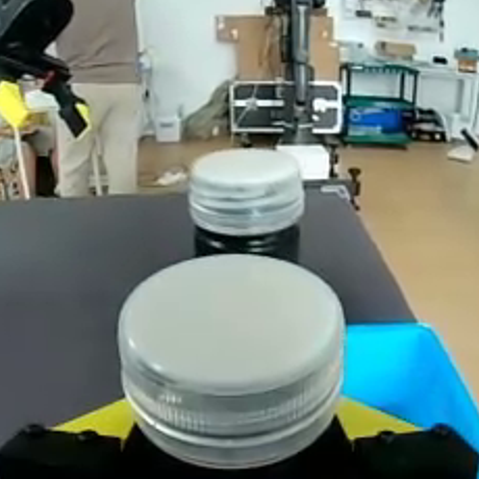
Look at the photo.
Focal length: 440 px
| width of the pale grey ribbed screw cap (cm) | 4.0 |
